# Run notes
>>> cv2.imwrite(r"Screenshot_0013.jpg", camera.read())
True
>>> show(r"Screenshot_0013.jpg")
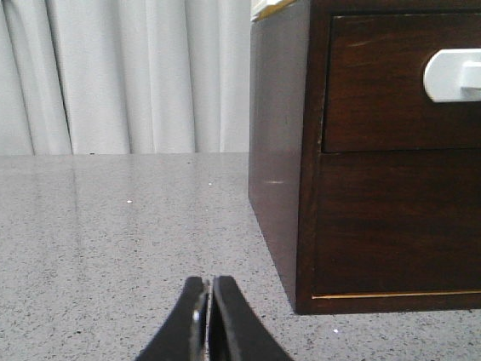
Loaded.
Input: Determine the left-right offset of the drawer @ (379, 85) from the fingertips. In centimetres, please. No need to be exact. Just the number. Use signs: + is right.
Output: 10
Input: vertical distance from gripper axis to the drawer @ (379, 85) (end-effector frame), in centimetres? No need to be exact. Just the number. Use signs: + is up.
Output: 4
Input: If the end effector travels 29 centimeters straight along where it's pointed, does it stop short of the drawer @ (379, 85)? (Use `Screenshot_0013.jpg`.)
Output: no
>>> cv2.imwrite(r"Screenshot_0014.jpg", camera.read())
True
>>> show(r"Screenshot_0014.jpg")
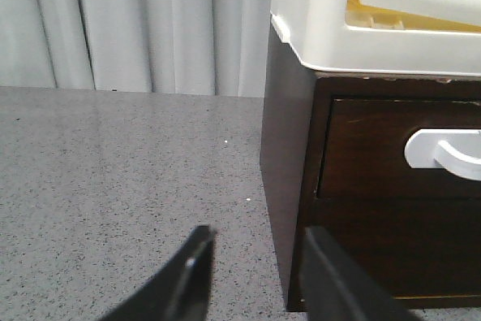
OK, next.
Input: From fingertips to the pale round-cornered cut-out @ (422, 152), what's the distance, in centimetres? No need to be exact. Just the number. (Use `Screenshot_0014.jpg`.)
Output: 20
